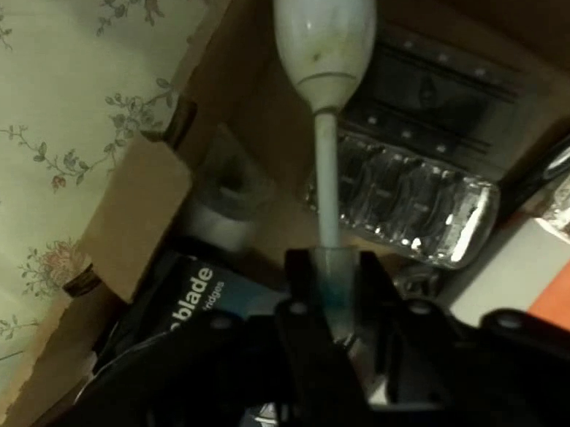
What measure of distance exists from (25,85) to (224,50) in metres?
0.156

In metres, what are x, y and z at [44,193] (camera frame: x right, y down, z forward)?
(-0.139, -0.012, 0.300)

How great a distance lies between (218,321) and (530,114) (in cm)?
19.2

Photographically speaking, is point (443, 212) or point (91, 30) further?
point (91, 30)

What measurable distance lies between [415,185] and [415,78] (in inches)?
1.93

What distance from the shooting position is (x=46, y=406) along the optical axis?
10.14 inches

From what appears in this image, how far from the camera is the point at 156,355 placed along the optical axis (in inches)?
4.14

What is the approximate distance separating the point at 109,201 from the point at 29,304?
0.152 m

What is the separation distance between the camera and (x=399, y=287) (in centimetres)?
27.5

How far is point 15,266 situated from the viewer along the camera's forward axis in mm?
309

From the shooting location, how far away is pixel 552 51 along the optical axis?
0.801ft

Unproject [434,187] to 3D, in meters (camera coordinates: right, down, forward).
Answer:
(0.069, -0.012, 0.258)

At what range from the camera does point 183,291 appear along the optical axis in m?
0.248

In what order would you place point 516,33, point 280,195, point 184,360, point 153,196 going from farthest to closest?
point 280,195 → point 516,33 → point 153,196 → point 184,360

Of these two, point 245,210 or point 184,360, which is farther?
point 245,210

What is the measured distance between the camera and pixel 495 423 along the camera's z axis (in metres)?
0.085

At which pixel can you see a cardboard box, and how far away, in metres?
(139,218), 0.193 metres

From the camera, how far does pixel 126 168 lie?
20.0 cm
